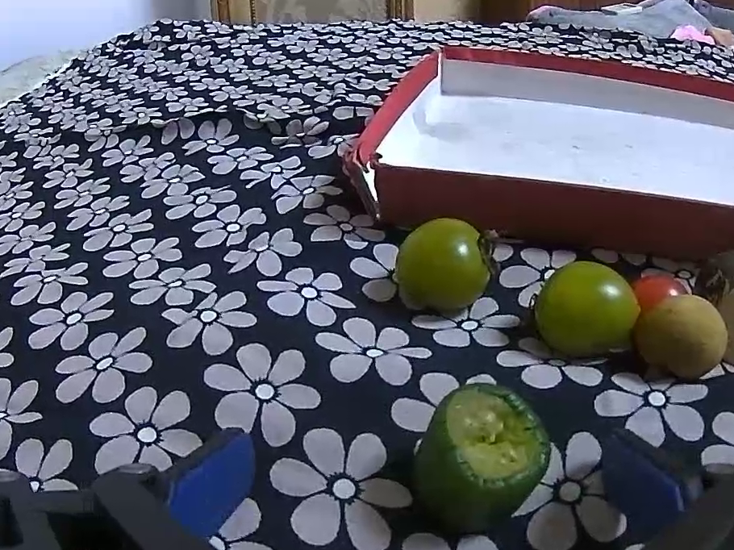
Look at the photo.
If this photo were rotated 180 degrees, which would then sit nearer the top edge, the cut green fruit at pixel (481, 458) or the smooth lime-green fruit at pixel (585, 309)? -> the cut green fruit
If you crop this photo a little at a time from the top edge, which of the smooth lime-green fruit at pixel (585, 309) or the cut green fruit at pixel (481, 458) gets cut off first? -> the smooth lime-green fruit
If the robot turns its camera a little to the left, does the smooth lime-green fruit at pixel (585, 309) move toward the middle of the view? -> no
